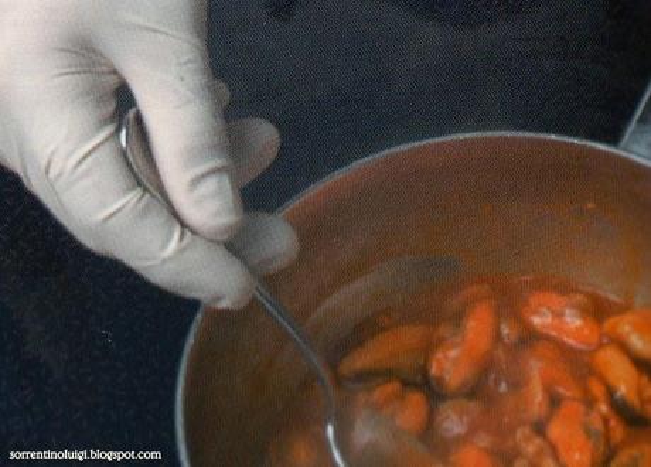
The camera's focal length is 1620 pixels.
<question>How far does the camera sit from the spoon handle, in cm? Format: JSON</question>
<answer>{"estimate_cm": 60.2}</answer>
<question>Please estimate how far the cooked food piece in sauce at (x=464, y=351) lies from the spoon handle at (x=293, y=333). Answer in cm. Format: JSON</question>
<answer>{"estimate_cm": 7.1}</answer>
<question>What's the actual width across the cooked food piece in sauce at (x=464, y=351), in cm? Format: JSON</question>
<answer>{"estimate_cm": 1.9}</answer>
